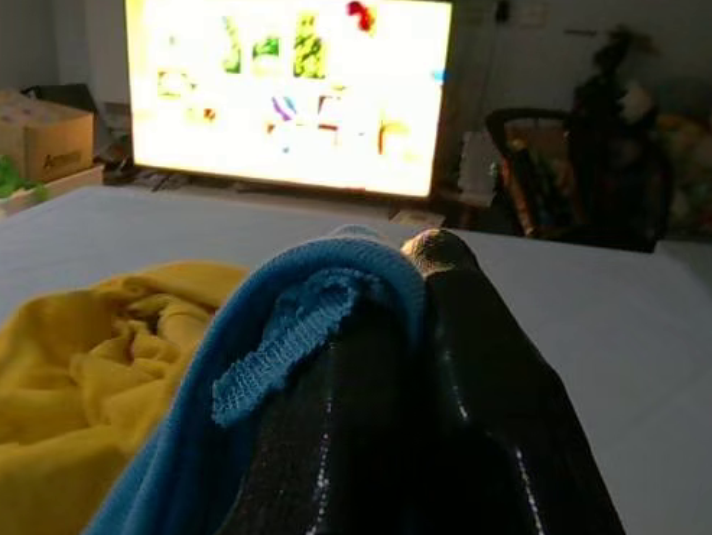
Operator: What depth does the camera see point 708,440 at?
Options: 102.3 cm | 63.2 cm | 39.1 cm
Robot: 39.1 cm
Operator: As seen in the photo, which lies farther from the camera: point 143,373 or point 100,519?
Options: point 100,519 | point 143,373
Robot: point 143,373
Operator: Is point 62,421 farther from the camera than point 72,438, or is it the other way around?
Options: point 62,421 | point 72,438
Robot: point 62,421
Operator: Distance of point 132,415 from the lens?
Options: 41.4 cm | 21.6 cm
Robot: 21.6 cm
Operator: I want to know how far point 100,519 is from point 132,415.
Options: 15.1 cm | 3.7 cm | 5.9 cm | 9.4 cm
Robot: 15.1 cm
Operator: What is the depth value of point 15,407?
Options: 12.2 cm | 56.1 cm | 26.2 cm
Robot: 26.2 cm
